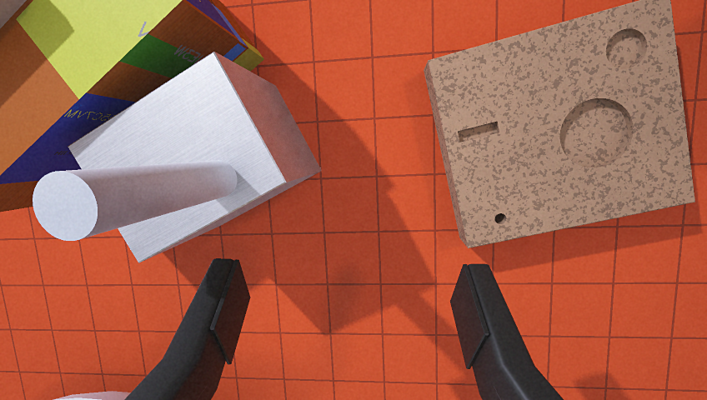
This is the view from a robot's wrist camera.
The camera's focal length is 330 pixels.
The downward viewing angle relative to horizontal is 79 deg.
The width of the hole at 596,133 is 0.032 metres.
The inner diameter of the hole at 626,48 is 0.017 metres.
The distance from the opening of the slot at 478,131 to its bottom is 0.004 metres.
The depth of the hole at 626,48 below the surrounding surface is 0.003 metres.
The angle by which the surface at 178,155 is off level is 0 deg.
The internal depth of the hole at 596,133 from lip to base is 0.004 metres.
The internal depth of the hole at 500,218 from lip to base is 0.008 metres.
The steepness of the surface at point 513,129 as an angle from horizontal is 0 deg.
